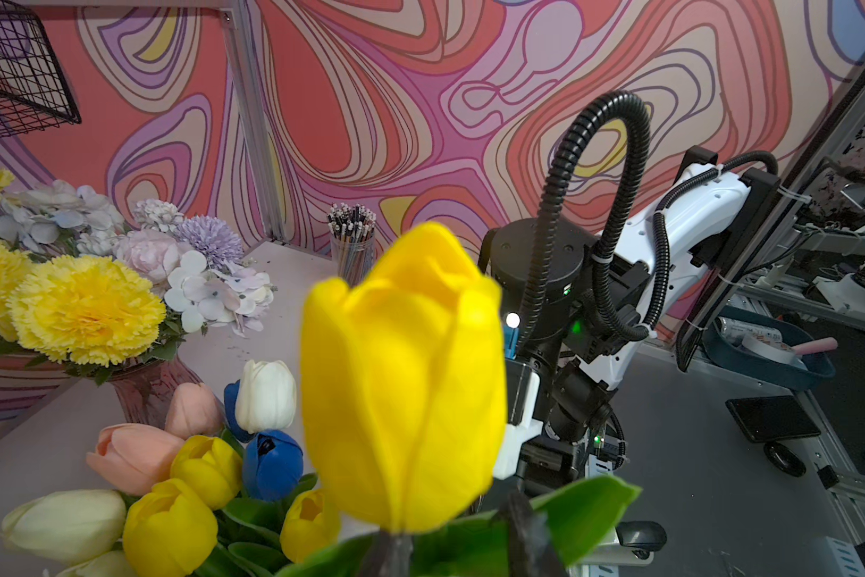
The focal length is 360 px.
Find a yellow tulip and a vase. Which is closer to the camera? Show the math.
Yellow tulip: at (171, 526), depth ≈ 16.6 cm
Vase: at (146, 384), depth ≈ 36.9 cm
Depths: 16.6 < 36.9
Answer: yellow tulip
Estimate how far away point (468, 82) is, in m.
0.624
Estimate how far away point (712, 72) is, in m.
0.532
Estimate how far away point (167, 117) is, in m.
0.620
